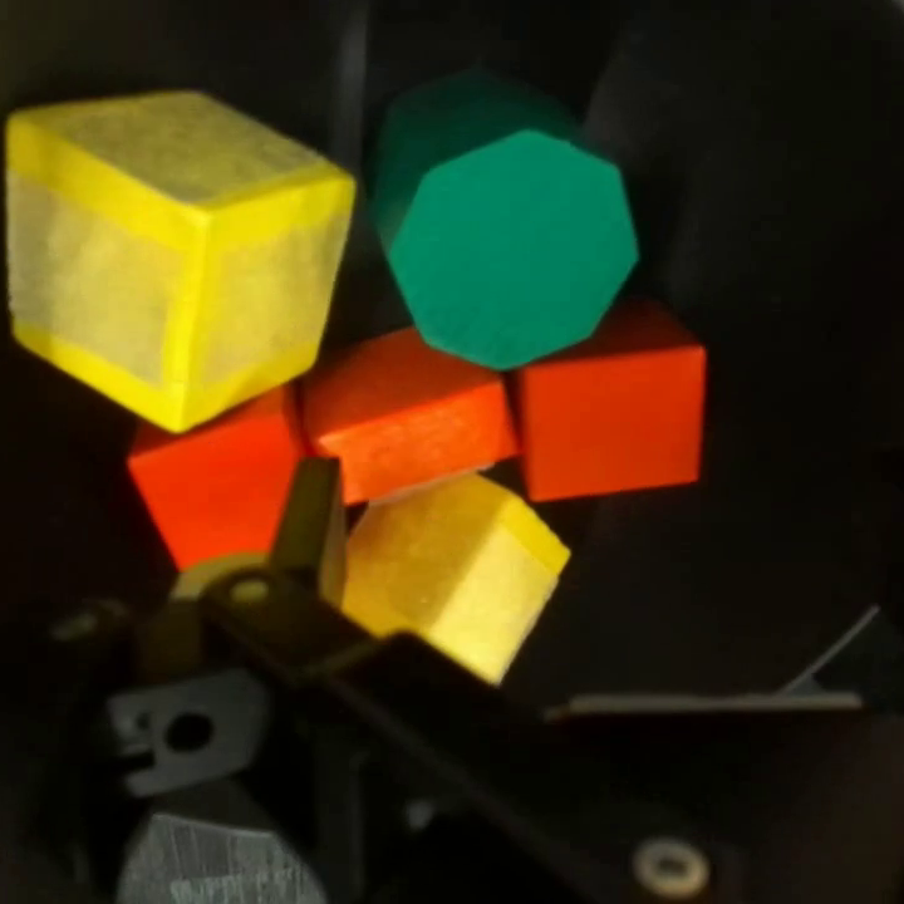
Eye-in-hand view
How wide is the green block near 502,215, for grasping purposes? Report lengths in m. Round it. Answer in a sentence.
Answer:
The real width of the green block near 502,215 is roughly 0.04 m.
